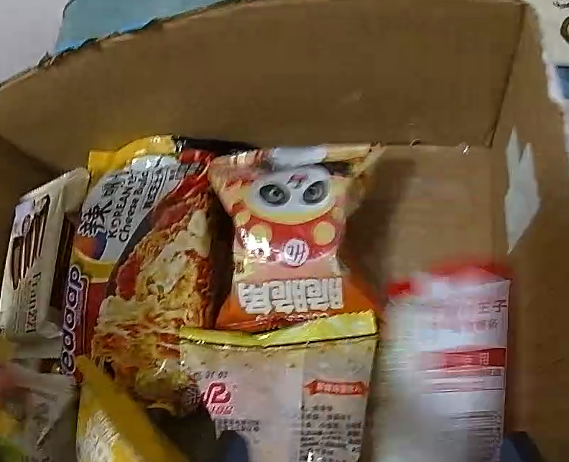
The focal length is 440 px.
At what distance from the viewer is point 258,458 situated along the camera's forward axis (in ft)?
0.517

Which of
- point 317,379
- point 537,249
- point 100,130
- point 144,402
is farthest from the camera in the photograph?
point 100,130

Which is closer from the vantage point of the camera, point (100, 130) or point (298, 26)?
point (298, 26)

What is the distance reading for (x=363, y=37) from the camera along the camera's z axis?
0.177 m

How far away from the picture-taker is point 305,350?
18.0 centimetres

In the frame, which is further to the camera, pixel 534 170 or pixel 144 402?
pixel 144 402

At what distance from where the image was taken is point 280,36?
184 millimetres

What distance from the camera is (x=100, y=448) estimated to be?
0.511 feet

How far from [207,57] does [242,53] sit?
17 mm

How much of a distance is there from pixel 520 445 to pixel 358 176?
0.455 ft

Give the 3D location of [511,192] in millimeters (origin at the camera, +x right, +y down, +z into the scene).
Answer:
(94, -19, 170)

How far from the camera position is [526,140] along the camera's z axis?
0.147 meters

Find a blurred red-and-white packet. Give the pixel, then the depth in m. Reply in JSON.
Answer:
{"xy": [444, 432], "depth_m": 0.156}

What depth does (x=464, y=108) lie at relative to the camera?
202mm

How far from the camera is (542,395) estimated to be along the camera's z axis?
0.371 ft

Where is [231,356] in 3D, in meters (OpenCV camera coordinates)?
(-0.023, 0.052, 0.183)

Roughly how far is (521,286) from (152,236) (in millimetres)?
174

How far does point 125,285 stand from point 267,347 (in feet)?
0.274
